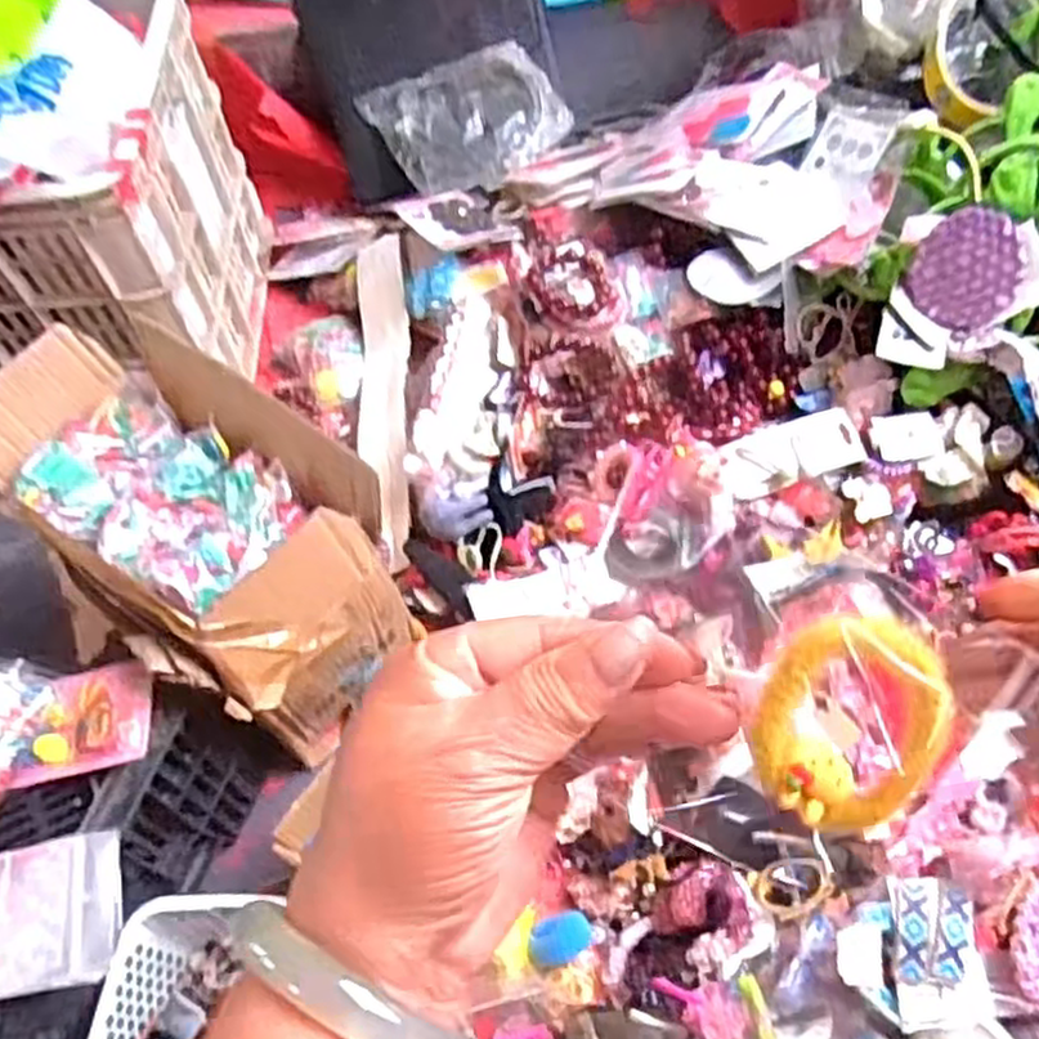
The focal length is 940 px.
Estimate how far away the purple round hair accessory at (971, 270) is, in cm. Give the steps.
Edge pixels: (965, 206), (965, 335)
True size ≈ 11.5 cm
Apparent size = 335 − 206 = 129 px
Distance = focal length × true size / apparent size = 940 × 11.5 / 129 = 83.8 cm
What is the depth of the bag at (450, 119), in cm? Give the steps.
Edge pixels: (397, 165), (541, 69)
True size ≈ 19.8 cm
Apparent size = √((541 − 397)² + (165 − 69)²) = 173 px
Distance = focal length × true size / apparent size = 940 × 19.8 / 173 = 107.6 cm
